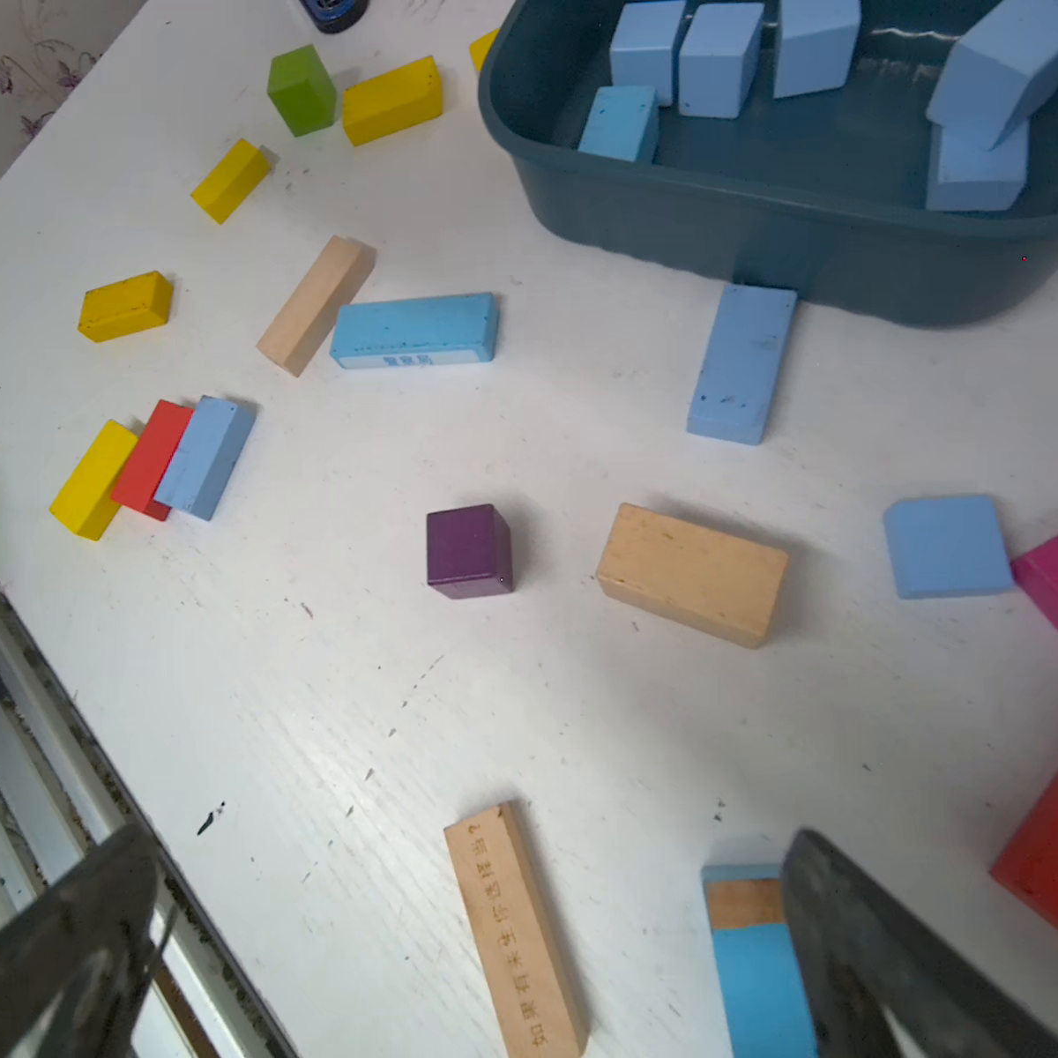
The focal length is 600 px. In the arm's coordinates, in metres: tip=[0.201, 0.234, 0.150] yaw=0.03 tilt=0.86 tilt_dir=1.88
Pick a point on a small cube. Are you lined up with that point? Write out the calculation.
Small cube: pixel (949, 547)
Going straight down, the gripper lands at: (586, 807)
Gap right in the image ~ 0.128 m
Gap up in the image ~ 0.081 m
Image right, in the arm's axes = (cos(yaw), sin(yaw)) = (cos(0.03), sin(0.03)) = (1.000, 0.030)
Image up, in the arm's axes = (-sin(yaw), cos(yaw)) = (-0.030, 1.000)
Move = gap right * image right + gap up * image up = 0.128 * (1.000, 0.030) + 0.081 * (-0.030, 1.000) = (0.126, 0.085) m
Goal = tip + move = (0.201, 0.234) + (0.126, 0.085) = (0.327, 0.319) m
Length of the move = sqrt(0.126**2 + 0.085**2) = 0.152 m
Lined up (within 0.02 m)? 0.152 >= 0.02, so no
